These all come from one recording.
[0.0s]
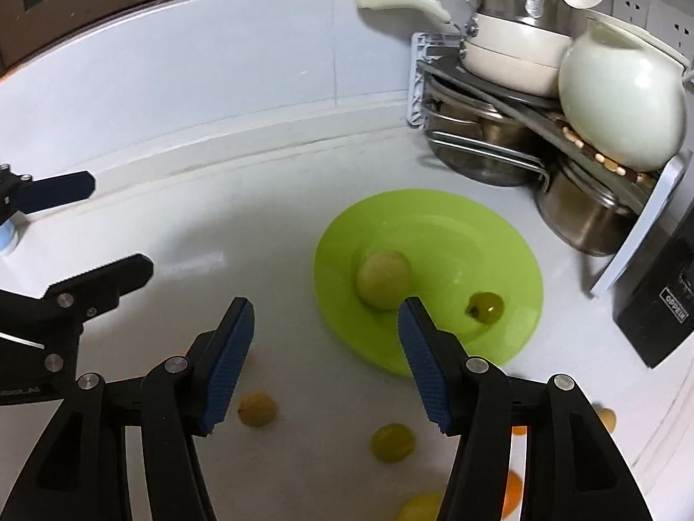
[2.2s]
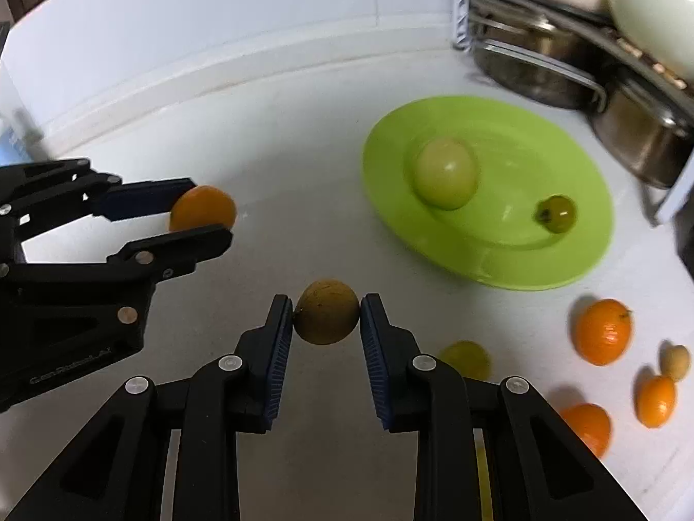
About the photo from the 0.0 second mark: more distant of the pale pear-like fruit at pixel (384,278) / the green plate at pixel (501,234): The green plate.
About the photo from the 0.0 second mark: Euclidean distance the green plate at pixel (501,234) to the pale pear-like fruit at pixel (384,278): 0.158 m.
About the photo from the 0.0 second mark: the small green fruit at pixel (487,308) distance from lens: 0.229 m.
